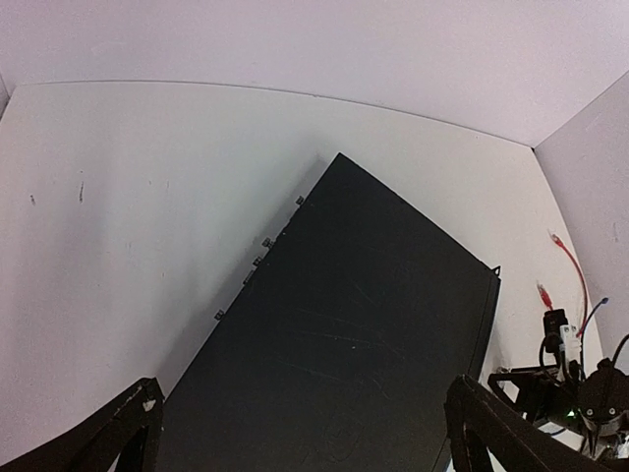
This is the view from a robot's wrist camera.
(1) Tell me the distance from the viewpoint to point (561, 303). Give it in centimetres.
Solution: 52.4cm
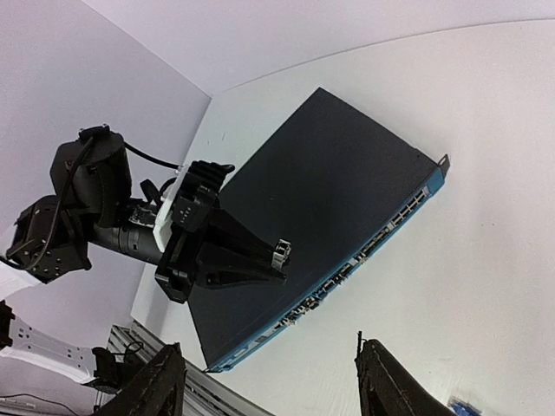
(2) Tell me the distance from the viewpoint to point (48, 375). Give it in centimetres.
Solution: 53.0cm
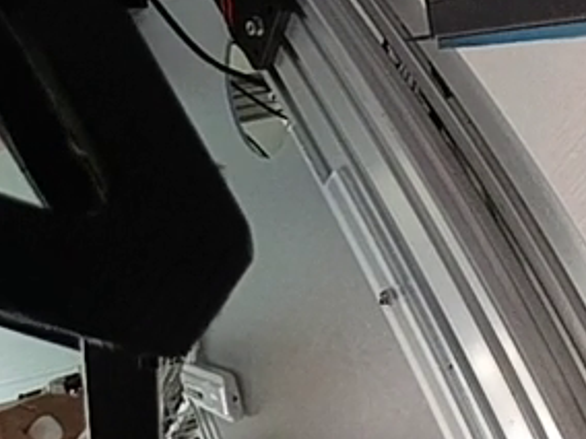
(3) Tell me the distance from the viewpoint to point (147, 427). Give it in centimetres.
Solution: 7.9cm
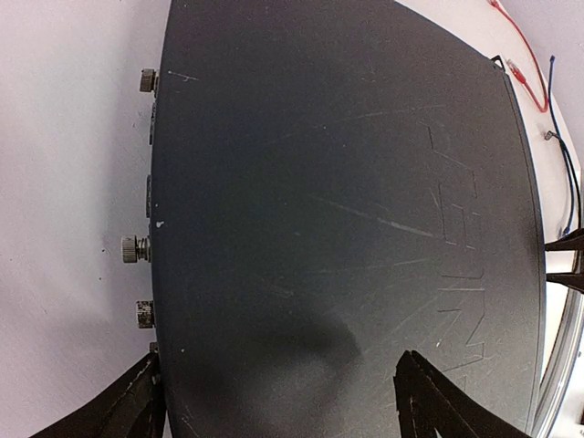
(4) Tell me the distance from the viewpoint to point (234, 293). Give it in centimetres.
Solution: 9.2cm
